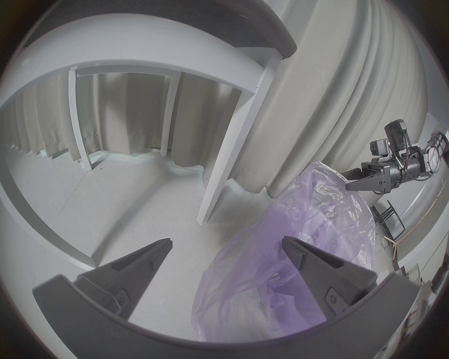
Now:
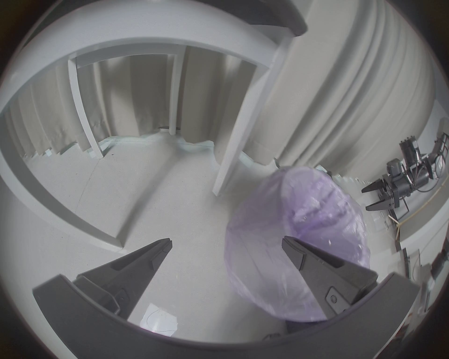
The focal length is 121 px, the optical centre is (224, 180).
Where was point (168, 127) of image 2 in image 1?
[159, 148]
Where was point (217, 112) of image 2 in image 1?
[209, 137]
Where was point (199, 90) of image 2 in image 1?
[191, 114]
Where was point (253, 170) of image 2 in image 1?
[243, 197]
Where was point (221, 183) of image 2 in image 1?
[205, 213]
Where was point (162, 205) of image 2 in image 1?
[142, 229]
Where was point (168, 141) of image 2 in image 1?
[158, 163]
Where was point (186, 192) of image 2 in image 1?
[169, 218]
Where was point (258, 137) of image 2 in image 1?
[248, 165]
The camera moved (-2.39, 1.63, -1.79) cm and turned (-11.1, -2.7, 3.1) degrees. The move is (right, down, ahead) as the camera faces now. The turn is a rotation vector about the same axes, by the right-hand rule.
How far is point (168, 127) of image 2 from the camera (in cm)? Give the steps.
Match in image 1: (159, 148)
Lens distortion: too large to triangulate
Depth by eye ~ 52.2 cm
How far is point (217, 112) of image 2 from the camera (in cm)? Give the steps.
Match in image 1: (209, 137)
Lens distortion: too large to triangulate
Depth by eye ~ 41.9 cm
